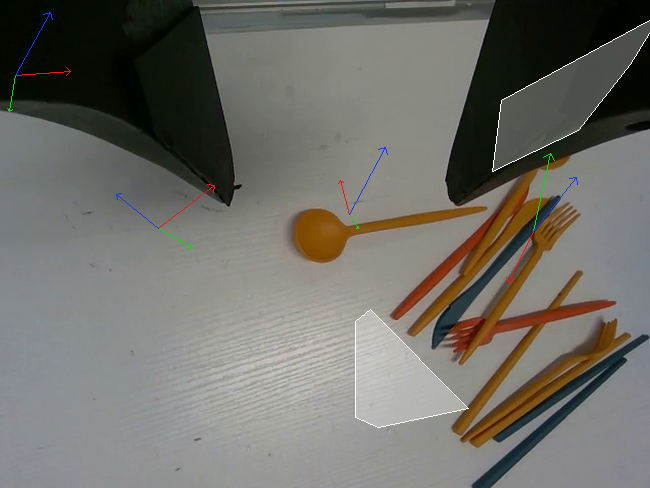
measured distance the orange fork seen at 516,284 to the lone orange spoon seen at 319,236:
17.5 centimeters.
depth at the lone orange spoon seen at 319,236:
29.8 centimeters.
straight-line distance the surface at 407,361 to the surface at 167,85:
28.0 centimeters.
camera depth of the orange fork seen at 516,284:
33.5 centimeters.
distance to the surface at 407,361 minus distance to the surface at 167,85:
22.6 centimeters.
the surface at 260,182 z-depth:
30.6 centimeters.
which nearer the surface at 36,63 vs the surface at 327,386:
The surface at 36,63.
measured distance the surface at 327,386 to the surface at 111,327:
15.7 centimeters.
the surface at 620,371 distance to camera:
35.8 centimeters.
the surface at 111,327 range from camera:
26.7 centimeters.
